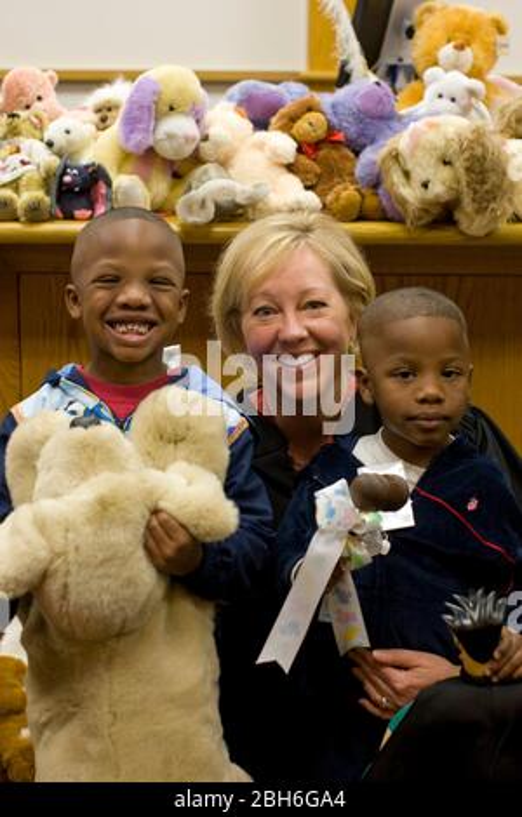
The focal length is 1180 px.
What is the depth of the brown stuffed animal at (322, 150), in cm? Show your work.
Edge pixels: (287, 104), (356, 219)
Real span ≈ 25.5 cm
Span in pixels = sqrt((356 - 287)^2 + (219 - 104)^2) = 134 px
Distance from the camera = focal length * real span / span in pixels = 1180 * 25.5 / 134 = 224.6 cm
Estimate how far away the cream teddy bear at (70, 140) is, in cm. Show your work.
Edge pixels: (87, 119), (60, 159)
Real span ≈ 9.3 cm
Span in pixels = sqrt((87 - 60)^2 + (159 - 119)^2) = 48 px
Distance from the camera = focal length * real span / span in pixels = 1180 * 9.3 / 48 = 228.6 cm
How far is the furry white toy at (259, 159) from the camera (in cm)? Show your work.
Edge pixels: (216, 103), (309, 212)
Real span ≈ 26.8 cm
Span in pixels = sqrt((309 - 216)^2 + (212 - 103)^2) = 143 px
Distance from the camera = focal length * real span / span in pixels = 1180 * 26.8 / 143 = 221.1 cm
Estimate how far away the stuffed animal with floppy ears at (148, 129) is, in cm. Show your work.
Edge pixels: (186, 68), (114, 206)
Real span ≈ 28.6 cm
Span in pixels = sqrt((186 - 114)^2 + (206 - 68)^2) = 156 px
Distance from the camera = focal length * real span / span in pixels = 1180 * 28.6 / 156 = 216.3 cm
